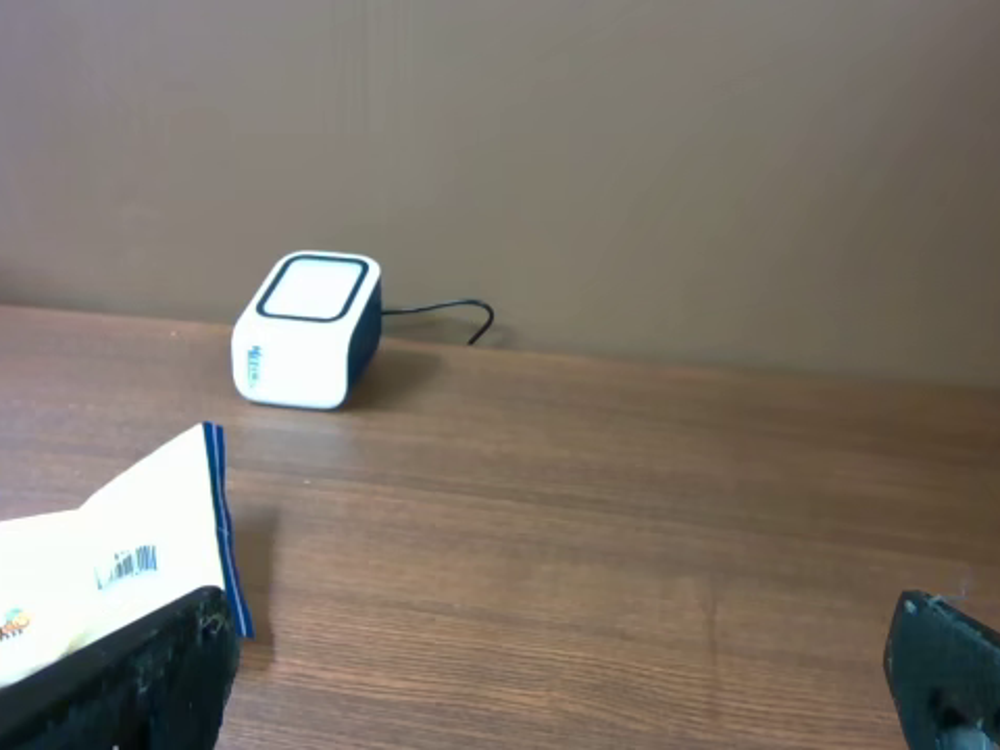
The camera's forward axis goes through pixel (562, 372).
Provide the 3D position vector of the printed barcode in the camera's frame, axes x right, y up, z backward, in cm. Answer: -20.0, -8.9, -31.2
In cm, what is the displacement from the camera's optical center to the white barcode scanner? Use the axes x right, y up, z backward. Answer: -18.7, 3.9, -50.2
